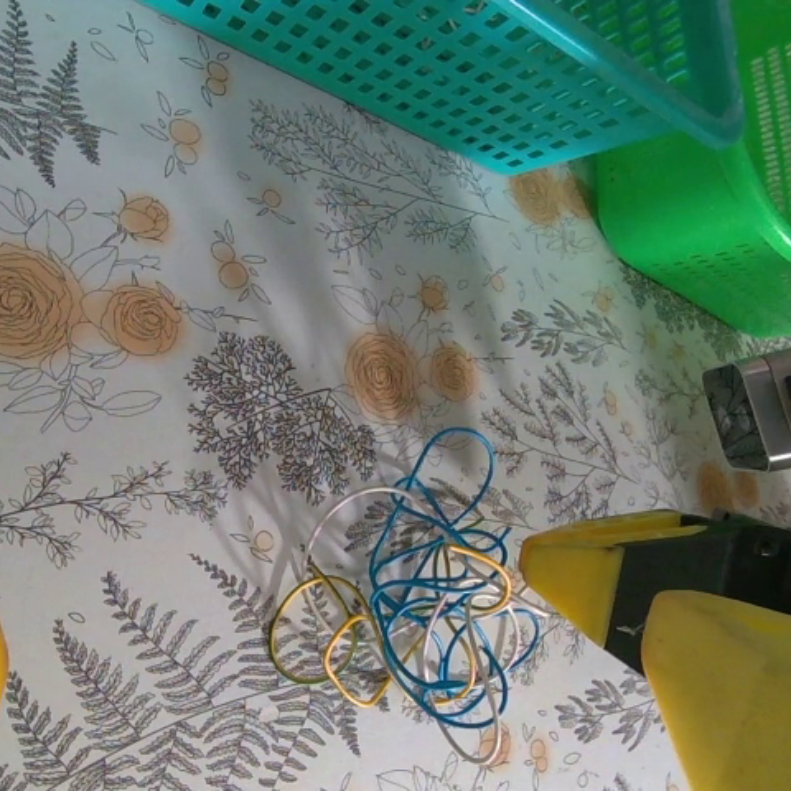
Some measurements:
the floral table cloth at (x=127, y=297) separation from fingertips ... 6.4 inches
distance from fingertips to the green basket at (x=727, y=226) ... 13.1 inches
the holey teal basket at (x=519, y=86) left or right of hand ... right
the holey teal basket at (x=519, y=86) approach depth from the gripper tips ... 8.9 inches
